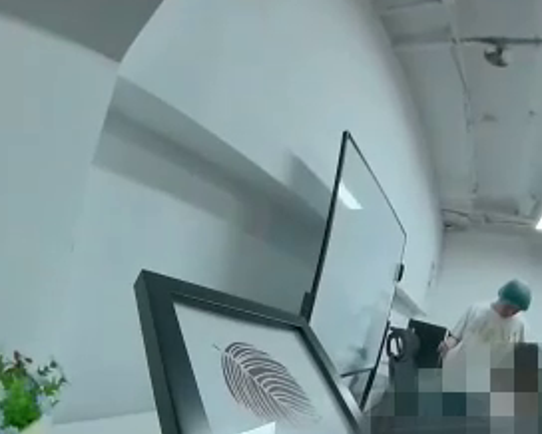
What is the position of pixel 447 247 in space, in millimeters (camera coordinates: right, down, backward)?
(2846, 355, -4762)

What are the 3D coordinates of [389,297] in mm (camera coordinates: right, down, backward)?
(737, 456, -1799)

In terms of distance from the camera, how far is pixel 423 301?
12.793 ft

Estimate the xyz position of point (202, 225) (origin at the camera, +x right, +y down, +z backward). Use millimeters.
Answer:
(-216, 23, -957)

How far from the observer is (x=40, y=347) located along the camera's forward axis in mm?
384

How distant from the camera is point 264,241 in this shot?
1221 mm

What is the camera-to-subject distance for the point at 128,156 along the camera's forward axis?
0.753 meters

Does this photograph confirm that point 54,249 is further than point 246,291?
No

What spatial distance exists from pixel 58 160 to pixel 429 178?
3.820 metres

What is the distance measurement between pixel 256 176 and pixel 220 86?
0.313 meters

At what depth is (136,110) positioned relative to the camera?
70.4cm

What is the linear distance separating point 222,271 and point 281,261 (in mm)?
368

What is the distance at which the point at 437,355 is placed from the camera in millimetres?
2174

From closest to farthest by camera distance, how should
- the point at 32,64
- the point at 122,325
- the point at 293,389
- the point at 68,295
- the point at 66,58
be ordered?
the point at 293,389
the point at 32,64
the point at 66,58
the point at 68,295
the point at 122,325

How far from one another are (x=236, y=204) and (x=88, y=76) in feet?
2.172

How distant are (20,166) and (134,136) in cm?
39.3

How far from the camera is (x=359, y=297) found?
132.4 centimetres

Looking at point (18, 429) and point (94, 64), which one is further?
point (94, 64)

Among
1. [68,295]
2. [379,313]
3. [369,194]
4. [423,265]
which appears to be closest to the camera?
[68,295]

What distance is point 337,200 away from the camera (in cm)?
105.3

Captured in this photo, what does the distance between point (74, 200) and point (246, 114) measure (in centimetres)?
56.7

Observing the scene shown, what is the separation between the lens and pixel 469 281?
4.359 m

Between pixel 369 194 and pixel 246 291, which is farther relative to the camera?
pixel 369 194
